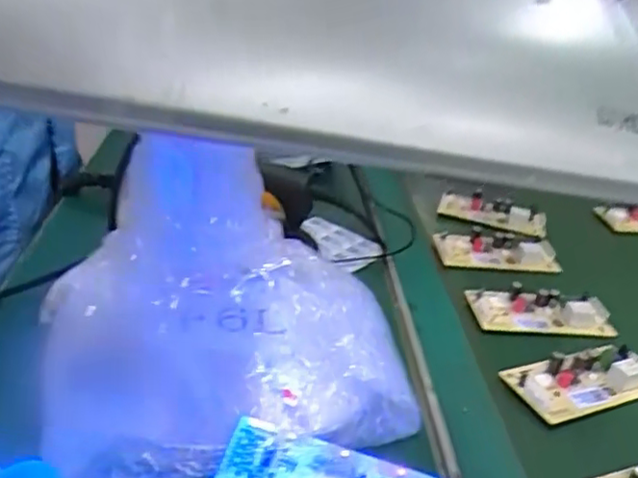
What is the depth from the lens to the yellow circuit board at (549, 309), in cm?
53.8
